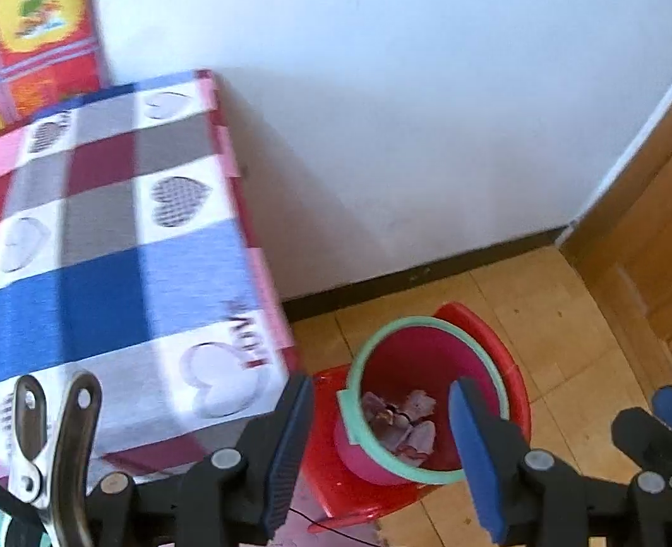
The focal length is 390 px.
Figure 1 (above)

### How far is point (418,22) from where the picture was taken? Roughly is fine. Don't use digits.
forty-seven centimetres

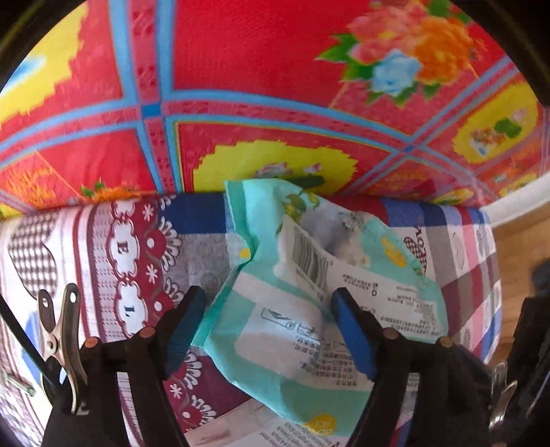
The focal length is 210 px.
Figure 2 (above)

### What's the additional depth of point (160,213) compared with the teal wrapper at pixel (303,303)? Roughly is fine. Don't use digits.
three centimetres

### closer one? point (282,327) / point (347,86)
point (347,86)

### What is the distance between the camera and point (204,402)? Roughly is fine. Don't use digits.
ten centimetres

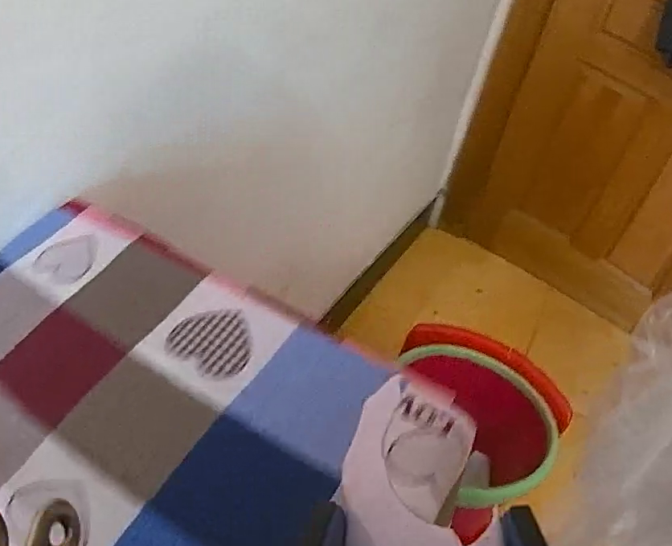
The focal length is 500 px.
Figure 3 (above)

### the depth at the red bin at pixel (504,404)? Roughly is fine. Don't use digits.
seventy-one centimetres

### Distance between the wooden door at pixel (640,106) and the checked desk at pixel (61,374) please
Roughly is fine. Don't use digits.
one hundred forty-four centimetres

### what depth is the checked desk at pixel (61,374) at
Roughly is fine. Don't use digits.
twenty-eight centimetres

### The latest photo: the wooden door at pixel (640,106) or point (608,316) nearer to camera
the wooden door at pixel (640,106)

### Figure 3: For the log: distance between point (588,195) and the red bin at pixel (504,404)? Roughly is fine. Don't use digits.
ninety-eight centimetres

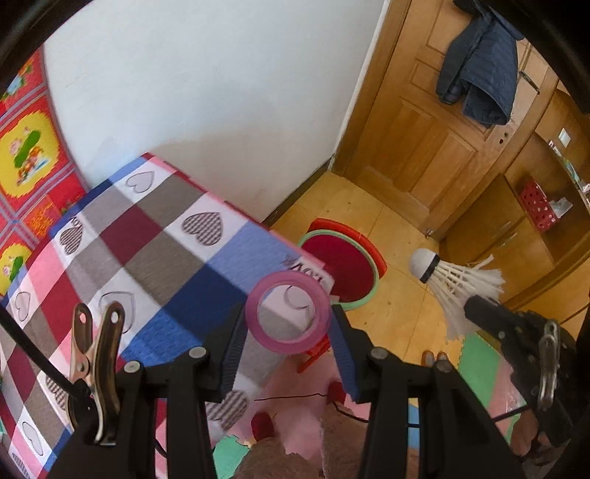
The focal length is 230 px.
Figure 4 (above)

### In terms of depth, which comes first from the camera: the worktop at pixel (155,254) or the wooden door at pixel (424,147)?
the worktop

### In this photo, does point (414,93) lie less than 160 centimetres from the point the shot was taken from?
yep

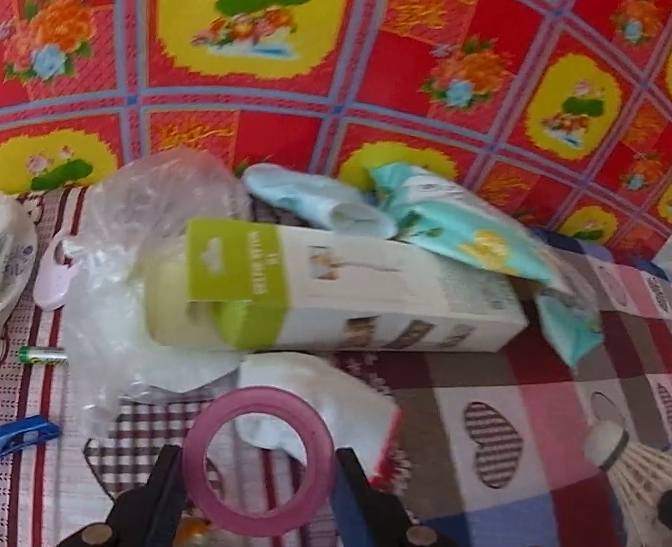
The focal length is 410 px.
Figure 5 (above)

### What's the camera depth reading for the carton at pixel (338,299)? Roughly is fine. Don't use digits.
twenty centimetres

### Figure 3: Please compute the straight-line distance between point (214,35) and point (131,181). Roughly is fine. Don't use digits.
eighteen centimetres

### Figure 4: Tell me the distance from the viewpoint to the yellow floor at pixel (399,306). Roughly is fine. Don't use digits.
one hundred fourteen centimetres

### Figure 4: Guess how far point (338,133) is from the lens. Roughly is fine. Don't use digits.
one hundred thirty-three centimetres

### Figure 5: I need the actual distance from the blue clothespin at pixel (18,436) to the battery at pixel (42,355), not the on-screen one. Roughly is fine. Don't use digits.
five centimetres

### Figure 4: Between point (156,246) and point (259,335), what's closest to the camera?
point (259,335)

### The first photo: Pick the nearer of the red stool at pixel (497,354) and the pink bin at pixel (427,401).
the red stool

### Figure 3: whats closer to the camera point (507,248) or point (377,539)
point (377,539)

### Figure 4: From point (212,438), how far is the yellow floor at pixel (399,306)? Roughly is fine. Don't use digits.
one hundred twenty-two centimetres

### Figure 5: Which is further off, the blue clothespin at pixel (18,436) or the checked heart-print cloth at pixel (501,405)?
the checked heart-print cloth

